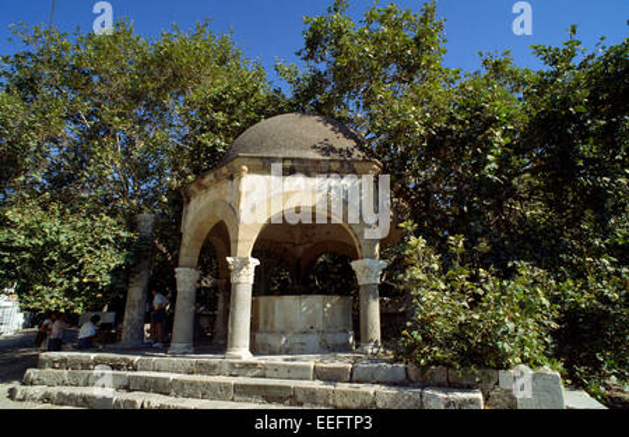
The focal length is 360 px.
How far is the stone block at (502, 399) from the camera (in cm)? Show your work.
Edge pixels: (485, 400), (516, 400)
Actual size ≈ 34.3 cm
Apparent size = 516 − 485 = 31 px
Distance from the camera = focal length × actual size ÷ apparent size = 360 × 34.3 ÷ 31 = 398.3 cm
